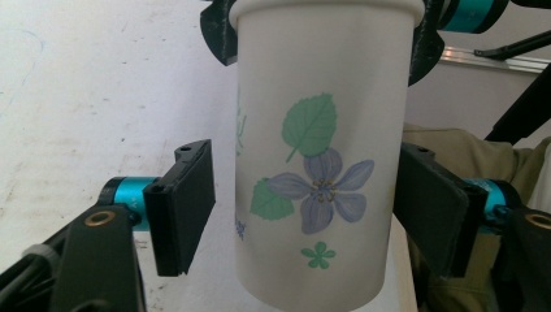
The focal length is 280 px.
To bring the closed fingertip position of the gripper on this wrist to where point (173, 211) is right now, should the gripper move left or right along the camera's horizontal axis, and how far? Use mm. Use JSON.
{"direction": "left", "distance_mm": 35}

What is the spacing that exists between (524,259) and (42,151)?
27.2 cm

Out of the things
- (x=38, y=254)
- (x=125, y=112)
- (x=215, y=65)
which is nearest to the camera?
(x=38, y=254)

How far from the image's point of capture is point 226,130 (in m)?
0.222

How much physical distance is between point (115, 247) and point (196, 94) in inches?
7.80

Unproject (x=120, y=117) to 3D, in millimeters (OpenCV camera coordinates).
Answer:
(-125, -31, 225)

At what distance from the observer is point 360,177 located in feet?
0.239

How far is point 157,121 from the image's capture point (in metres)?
0.224

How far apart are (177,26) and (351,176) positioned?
27.0 centimetres

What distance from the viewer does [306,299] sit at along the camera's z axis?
8.0 centimetres

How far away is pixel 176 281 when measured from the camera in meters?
0.171

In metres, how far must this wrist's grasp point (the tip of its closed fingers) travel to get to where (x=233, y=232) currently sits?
0.092

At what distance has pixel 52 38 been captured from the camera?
265 mm

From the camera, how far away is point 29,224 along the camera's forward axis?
18.5 cm

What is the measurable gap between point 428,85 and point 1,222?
1136 millimetres

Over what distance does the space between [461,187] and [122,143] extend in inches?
8.61

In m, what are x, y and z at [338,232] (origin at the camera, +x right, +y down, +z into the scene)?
(0.017, 0.021, 0.076)

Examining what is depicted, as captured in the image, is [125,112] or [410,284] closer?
[410,284]

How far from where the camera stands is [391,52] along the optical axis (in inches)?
2.58

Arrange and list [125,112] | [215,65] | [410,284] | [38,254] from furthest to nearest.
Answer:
[215,65]
[125,112]
[410,284]
[38,254]

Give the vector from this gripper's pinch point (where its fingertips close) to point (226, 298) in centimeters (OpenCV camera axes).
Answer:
(-3.9, 7.8, 5.4)

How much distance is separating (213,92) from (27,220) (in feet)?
0.515

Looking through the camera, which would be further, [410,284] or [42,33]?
[42,33]

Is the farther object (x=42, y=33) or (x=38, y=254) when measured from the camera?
(x=42, y=33)

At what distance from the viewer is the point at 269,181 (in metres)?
0.074

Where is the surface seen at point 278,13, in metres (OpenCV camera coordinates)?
(0.001, -0.032, 0.063)

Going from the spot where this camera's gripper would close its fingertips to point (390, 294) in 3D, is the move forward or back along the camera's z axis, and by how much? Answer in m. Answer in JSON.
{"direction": "forward", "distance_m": 0.058}
